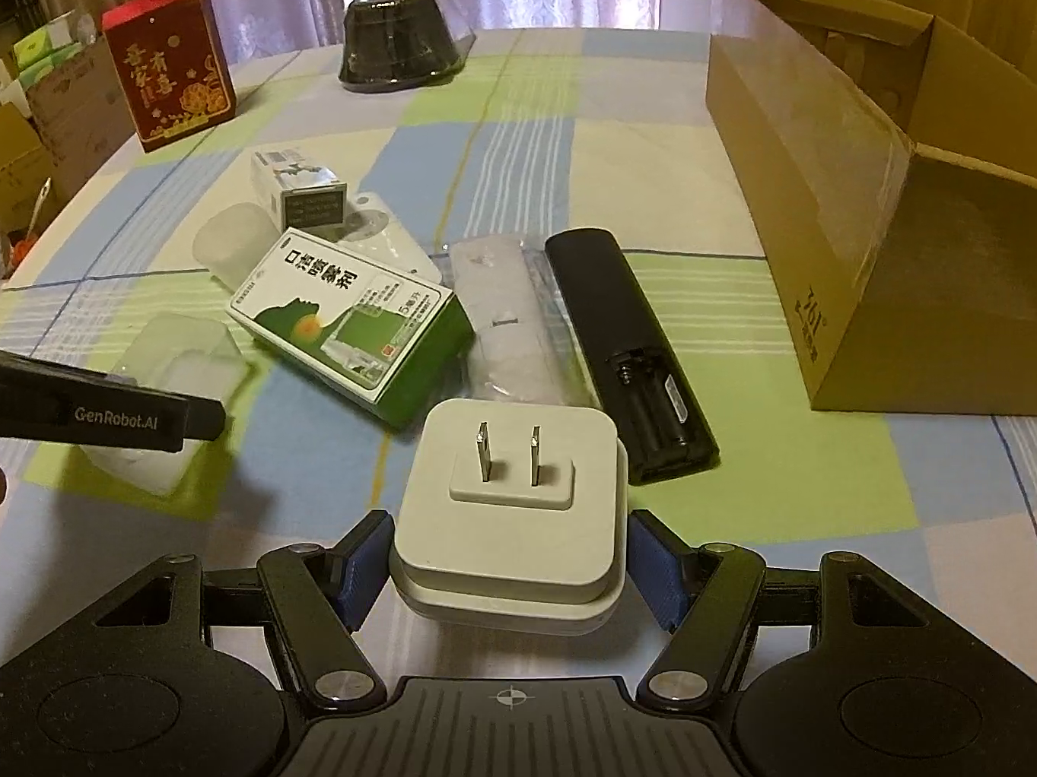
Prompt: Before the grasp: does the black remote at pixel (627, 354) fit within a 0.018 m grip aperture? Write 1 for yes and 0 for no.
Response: 0

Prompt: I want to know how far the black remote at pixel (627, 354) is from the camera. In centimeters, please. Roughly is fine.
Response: About 24 cm.

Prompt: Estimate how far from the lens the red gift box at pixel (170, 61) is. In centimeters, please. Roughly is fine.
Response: About 41 cm.

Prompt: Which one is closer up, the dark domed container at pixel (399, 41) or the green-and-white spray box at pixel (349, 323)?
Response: The green-and-white spray box.

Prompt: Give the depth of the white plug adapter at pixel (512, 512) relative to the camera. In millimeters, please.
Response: About 123 mm.

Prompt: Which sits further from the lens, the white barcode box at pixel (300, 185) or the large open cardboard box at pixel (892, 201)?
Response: The white barcode box.

